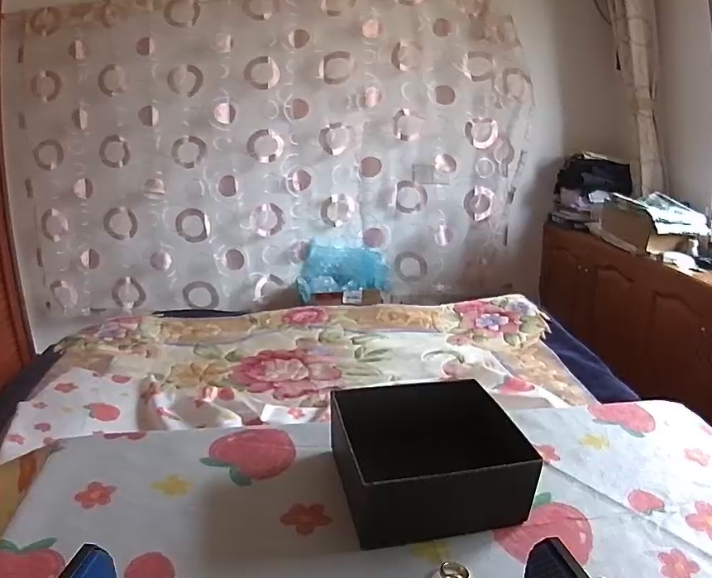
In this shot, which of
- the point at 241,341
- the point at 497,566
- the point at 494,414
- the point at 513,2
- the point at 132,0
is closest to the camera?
the point at 497,566

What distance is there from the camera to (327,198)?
2209 millimetres

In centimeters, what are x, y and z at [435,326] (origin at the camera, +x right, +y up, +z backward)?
(23.6, -10.7, -150.4)

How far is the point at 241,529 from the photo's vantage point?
32.0 cm

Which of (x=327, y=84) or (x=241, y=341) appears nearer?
(x=241, y=341)

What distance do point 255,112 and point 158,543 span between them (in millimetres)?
1994

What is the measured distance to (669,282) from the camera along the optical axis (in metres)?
1.530

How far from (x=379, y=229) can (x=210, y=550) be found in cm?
203.5

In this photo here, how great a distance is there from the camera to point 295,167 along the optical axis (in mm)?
2142

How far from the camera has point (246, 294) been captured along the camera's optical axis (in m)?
2.234

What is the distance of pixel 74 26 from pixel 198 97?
70.0cm

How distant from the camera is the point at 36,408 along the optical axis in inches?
33.80

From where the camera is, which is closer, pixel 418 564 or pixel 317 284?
pixel 418 564

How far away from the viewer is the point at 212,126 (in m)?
2.021

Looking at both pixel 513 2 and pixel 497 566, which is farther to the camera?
pixel 513 2

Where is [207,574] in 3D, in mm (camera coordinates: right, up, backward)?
(-95, -179, -277)

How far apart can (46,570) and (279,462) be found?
21.0 centimetres

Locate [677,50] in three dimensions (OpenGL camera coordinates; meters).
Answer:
(1.403, 1.147, -1.747)

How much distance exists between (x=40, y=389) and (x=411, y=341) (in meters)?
0.961

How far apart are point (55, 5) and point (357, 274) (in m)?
1.871

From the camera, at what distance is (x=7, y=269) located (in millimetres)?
1122

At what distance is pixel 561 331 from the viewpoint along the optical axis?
4.756 ft

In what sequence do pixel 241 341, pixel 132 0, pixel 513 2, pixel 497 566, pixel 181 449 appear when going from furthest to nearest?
pixel 513 2
pixel 132 0
pixel 241 341
pixel 181 449
pixel 497 566
